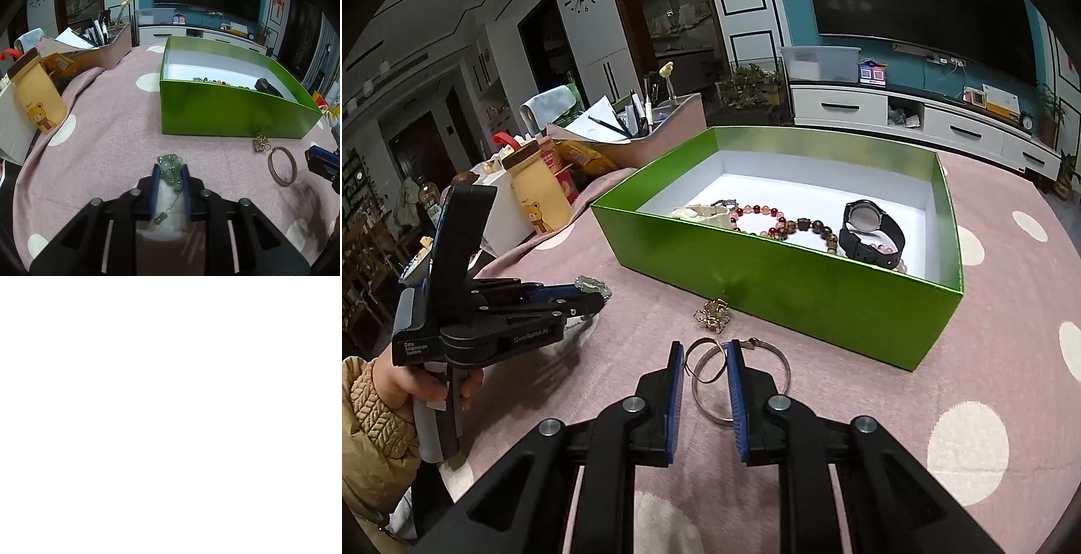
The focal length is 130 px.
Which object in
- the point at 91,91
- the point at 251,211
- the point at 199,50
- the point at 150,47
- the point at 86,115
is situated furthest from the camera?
the point at 150,47

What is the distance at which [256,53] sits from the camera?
0.219m

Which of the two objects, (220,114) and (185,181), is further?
(220,114)

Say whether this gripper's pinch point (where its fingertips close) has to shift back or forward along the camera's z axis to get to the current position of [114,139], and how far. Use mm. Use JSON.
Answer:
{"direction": "forward", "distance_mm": 20}

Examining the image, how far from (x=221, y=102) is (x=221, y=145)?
59 mm

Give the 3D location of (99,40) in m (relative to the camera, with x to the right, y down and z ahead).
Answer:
(-0.180, -0.239, 0.229)

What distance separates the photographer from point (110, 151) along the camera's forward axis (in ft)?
0.462

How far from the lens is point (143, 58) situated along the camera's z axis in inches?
11.81

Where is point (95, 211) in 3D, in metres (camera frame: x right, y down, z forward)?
(-0.043, 0.044, 0.056)

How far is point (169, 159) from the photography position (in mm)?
124

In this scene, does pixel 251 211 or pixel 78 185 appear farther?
pixel 78 185

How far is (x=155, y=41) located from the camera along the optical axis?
4.497 ft

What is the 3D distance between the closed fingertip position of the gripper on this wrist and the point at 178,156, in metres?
0.018

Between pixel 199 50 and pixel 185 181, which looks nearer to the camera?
pixel 185 181

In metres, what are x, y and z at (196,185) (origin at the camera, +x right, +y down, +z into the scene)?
(0.020, 0.038, 0.089)

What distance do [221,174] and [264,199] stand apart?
65mm

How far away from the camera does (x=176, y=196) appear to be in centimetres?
11.5

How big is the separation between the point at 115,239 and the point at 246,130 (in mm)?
169

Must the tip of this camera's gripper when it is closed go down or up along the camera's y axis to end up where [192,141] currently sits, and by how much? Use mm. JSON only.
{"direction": "up", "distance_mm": 27}

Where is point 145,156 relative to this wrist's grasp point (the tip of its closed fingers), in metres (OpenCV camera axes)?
(-0.027, -0.011, 0.009)

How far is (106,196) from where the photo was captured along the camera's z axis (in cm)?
11.0

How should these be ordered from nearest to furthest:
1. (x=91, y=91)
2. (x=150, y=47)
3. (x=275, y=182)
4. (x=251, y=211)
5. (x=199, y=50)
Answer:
(x=251, y=211) < (x=275, y=182) < (x=91, y=91) < (x=199, y=50) < (x=150, y=47)

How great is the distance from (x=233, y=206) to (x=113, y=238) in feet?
0.239

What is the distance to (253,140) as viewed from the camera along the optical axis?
15.6 cm

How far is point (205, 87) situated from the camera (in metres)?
0.101

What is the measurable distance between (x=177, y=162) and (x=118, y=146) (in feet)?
0.237

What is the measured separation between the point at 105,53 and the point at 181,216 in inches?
13.14
